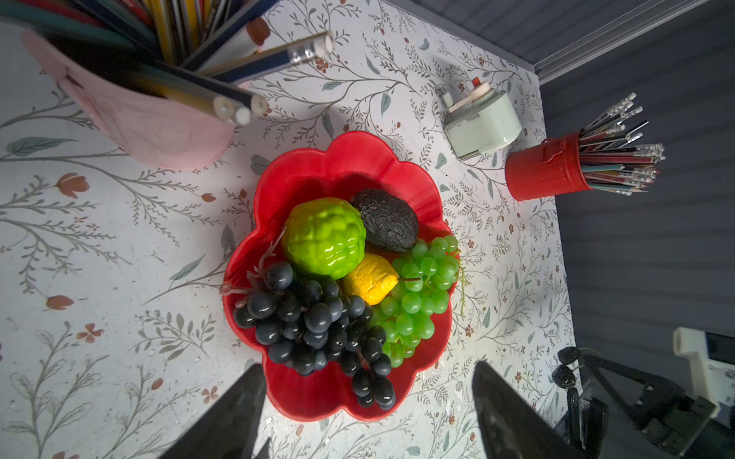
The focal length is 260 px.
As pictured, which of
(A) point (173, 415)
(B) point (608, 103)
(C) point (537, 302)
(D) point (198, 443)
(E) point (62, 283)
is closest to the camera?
(D) point (198, 443)

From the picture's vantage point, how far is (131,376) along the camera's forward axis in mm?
187

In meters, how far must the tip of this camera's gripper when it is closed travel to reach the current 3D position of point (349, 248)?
0.125

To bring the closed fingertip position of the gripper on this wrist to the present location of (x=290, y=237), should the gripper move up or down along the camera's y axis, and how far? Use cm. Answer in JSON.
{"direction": "up", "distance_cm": 4.5}

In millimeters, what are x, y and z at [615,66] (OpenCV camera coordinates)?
(530, -327, 550)

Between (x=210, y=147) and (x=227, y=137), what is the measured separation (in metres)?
0.018

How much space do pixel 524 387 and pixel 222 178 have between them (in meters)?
0.570

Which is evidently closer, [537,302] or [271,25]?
[271,25]

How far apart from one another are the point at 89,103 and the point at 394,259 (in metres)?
0.254

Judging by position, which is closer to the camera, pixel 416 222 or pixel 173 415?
pixel 173 415

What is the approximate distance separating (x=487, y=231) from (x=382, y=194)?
267 millimetres

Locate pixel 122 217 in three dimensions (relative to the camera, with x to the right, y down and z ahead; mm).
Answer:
(-182, -9, 191)

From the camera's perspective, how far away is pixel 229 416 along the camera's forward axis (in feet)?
0.232

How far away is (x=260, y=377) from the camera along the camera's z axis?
0.296 ft

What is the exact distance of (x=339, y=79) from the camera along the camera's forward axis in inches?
12.03

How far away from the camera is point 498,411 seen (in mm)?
75

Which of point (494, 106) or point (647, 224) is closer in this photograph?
point (494, 106)

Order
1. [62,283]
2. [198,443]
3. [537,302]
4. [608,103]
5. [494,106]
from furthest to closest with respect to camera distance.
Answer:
[608,103]
[537,302]
[494,106]
[62,283]
[198,443]

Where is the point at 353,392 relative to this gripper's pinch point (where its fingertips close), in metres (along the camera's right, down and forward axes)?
(-0.012, 0.082, 0.130)

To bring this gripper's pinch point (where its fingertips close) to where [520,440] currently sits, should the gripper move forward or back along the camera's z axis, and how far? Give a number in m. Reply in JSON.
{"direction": "back", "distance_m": 0.029}

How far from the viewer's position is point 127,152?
7.57 inches

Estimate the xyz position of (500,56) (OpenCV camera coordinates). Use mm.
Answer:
(265, -326, 516)

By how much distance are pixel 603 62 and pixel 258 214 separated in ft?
2.558

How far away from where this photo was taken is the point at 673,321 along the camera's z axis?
51.1 centimetres

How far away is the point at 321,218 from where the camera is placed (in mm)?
207

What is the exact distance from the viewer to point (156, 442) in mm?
192

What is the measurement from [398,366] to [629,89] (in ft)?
2.322
